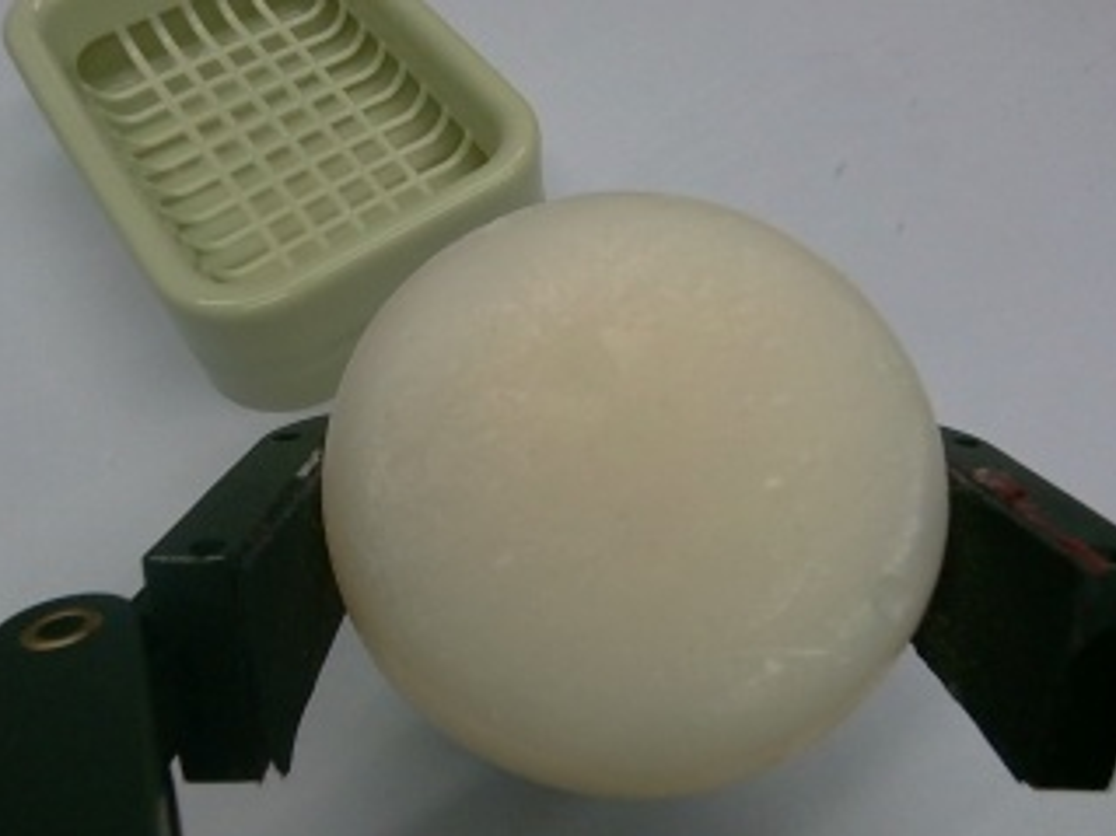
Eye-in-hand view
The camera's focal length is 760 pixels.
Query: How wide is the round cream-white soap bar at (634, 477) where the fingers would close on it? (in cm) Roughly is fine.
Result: Best guess: 6 cm.
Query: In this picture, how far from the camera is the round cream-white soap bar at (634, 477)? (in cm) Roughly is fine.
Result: 7 cm.
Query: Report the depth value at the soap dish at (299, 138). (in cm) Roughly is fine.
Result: Looks like 18 cm.
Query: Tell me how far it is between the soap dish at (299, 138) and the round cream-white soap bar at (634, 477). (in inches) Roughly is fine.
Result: ~6 in
